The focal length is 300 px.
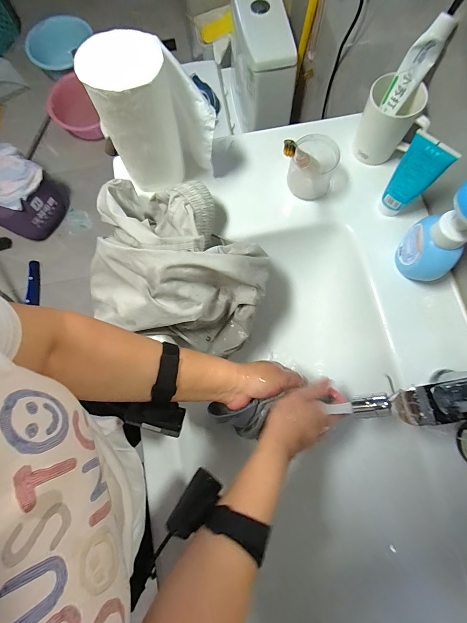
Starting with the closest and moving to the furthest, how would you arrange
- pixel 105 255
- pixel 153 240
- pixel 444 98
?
pixel 153 240 < pixel 105 255 < pixel 444 98

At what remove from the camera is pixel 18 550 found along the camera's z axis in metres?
0.153

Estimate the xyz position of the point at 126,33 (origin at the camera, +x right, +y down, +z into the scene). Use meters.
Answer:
(-0.129, -0.333, 0.364)

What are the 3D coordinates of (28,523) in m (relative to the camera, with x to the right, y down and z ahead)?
(-0.109, 0.112, 0.161)

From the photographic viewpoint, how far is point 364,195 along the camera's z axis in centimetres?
52.2

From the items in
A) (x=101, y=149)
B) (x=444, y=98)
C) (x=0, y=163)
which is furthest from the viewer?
(x=101, y=149)

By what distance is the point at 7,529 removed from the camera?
15.2cm

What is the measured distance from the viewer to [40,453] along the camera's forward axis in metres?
0.177

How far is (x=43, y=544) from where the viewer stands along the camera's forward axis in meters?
0.164

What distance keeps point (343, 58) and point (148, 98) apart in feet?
1.895

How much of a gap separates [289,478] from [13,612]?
19.34 inches

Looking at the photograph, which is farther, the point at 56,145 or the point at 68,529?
the point at 56,145

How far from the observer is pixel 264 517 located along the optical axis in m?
0.308

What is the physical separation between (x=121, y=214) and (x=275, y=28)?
86.9 centimetres

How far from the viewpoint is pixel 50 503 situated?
0.173 m

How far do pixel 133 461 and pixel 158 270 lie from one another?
25.5 centimetres

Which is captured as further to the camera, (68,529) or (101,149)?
(101,149)

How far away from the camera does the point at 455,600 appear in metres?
0.394

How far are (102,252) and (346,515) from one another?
569mm

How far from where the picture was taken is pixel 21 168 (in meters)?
1.276

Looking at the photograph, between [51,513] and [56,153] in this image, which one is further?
[56,153]

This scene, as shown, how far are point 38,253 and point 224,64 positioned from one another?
117.9 centimetres

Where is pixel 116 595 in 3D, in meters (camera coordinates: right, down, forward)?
(-0.072, 0.174, 0.185)
